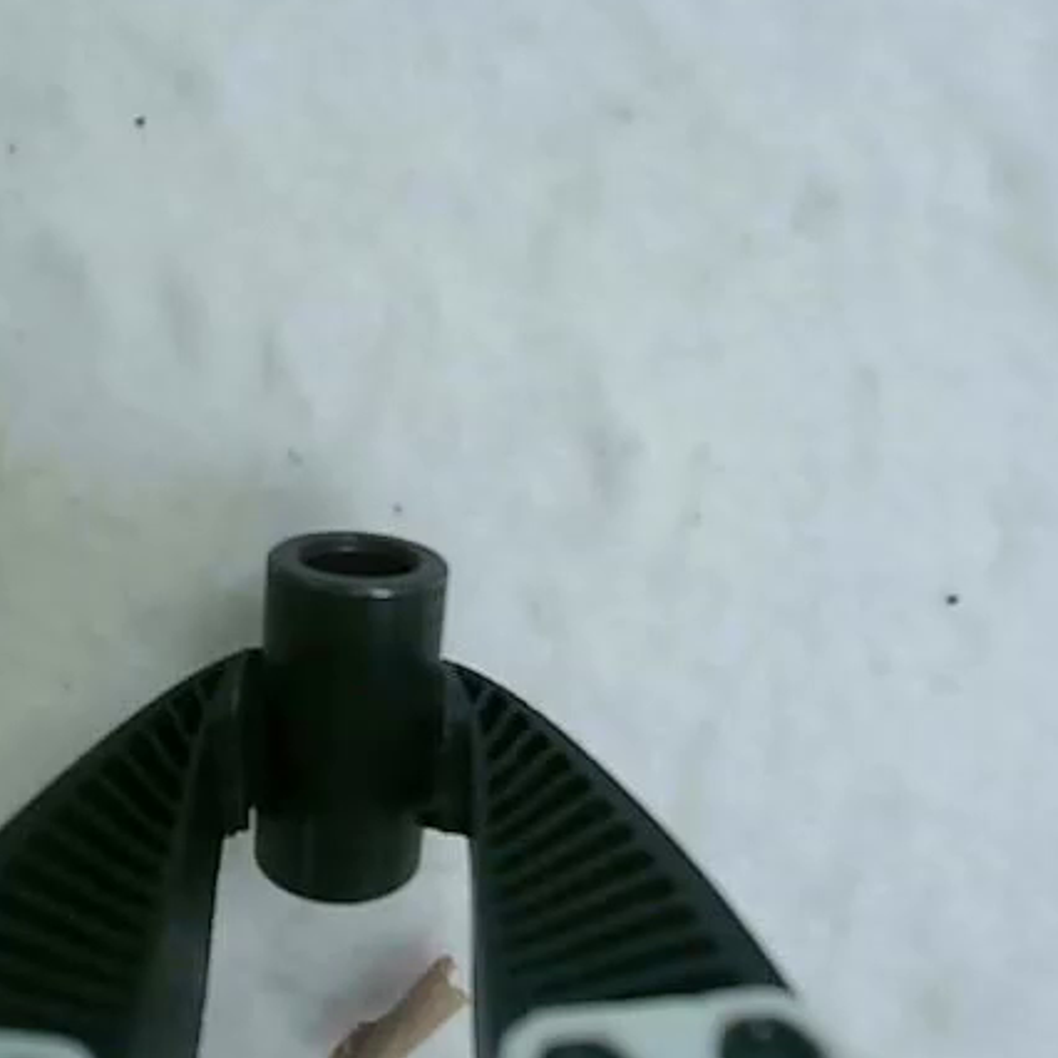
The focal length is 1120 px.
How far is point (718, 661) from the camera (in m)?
0.135
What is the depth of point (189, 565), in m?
0.133
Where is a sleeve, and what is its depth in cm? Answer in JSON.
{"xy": [353, 614], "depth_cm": 11.0}
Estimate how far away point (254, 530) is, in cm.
13.3
